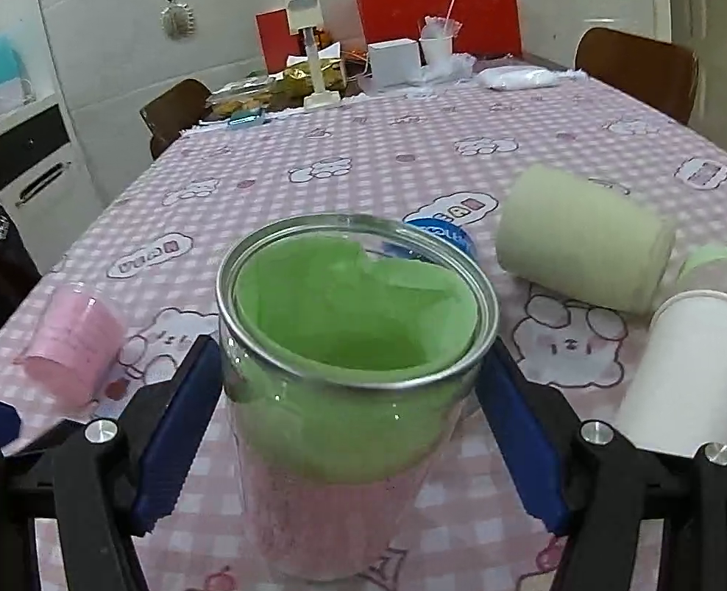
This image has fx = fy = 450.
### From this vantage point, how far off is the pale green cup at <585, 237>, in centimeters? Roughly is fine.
25

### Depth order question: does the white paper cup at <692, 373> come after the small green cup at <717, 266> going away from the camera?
no

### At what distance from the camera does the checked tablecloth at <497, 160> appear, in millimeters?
490

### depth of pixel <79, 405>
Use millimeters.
271

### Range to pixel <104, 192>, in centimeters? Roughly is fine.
147

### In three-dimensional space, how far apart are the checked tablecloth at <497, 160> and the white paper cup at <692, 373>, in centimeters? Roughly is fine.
39

